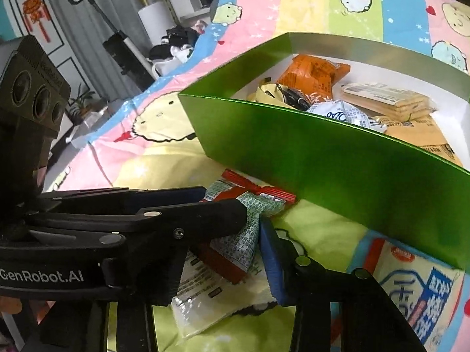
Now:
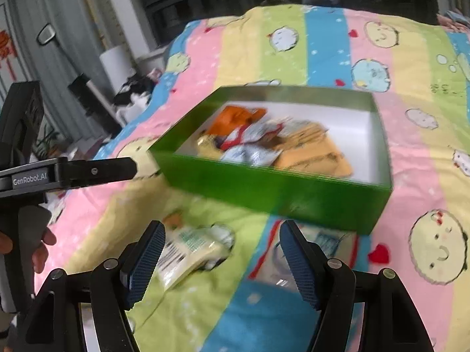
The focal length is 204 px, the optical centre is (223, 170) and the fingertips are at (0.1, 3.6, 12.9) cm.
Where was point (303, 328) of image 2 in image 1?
out of view
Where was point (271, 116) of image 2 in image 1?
[356, 79]
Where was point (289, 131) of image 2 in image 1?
[396, 98]
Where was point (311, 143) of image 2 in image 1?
[420, 123]
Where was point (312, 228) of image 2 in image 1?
[424, 260]
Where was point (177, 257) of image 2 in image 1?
[206, 288]
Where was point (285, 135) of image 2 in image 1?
[392, 103]
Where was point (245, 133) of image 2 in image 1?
[333, 92]
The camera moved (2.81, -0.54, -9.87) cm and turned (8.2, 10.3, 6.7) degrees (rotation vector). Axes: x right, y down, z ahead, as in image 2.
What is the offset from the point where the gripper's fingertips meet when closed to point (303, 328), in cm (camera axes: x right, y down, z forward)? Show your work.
Same point in image 1: out of view, so can't triangulate
Depth by eye ≈ 12.0 cm
Right of the camera ≈ 6.6 cm
Down from the camera ≈ 13.0 cm
Offset = (right, down, depth) − fingertips = (6.6, 13.0, 12.0) − (0.1, 3.6, 12.9) = (6.5, 9.4, -0.9) cm
Between the fingers? no
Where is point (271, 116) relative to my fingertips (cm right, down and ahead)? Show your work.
Same point in image 1: (356, 79)
Lens distortion: too large to triangulate
Depth by eye ≈ 34.6 cm
Right of the camera ≈ 8.5 cm
Down from the camera ≈ -9.5 cm
Offset = (right, down, depth) − fingertips = (8.5, -9.5, 34.6) − (0.1, 3.6, 12.9) = (8.4, -13.1, 21.7) cm
Between the fingers? no
